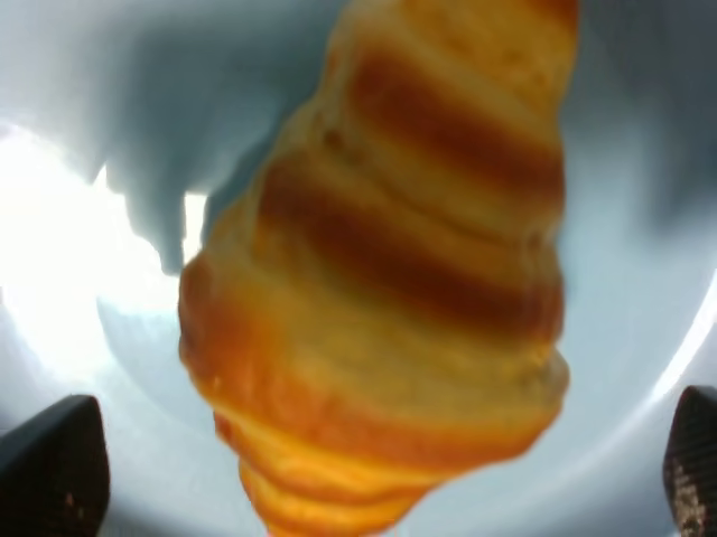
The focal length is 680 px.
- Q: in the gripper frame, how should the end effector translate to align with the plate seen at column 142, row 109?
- That's 1.9 inches to the left and 2.1 inches up.
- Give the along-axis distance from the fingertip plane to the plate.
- 1.6 inches.
